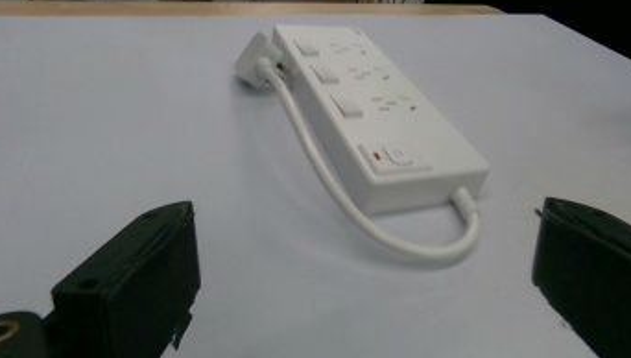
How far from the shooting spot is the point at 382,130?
25.6 cm

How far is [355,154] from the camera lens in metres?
0.233

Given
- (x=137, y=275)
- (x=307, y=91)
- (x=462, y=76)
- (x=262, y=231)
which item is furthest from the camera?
(x=462, y=76)

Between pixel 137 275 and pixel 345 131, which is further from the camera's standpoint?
pixel 345 131

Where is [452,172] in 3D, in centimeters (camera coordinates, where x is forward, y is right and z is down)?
(23.5, 8.1, -0.4)

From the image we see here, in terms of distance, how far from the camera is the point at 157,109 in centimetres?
27.9

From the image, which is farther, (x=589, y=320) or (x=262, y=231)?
(x=262, y=231)

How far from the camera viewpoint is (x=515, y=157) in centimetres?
30.5

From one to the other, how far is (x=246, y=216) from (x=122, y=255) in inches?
5.80

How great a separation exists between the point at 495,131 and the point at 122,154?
27.9 cm

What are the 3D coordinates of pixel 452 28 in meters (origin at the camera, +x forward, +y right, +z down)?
(0.514, 0.175, -0.191)

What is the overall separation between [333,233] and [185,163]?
0.099 meters

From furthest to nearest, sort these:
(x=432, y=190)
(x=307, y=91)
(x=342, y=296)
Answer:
(x=307, y=91) → (x=432, y=190) → (x=342, y=296)

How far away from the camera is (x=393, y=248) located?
20.0cm

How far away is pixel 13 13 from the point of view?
1.264ft

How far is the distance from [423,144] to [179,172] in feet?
0.488

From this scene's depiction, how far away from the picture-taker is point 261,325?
16.9 centimetres

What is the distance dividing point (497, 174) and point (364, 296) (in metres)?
0.155

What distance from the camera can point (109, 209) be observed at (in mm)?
206

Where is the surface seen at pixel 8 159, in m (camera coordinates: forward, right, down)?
(0.223, -0.169, -0.011)

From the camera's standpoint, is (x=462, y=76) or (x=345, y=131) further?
(x=462, y=76)

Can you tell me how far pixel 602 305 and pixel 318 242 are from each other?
14.7 centimetres

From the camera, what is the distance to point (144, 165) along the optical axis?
23.6 cm
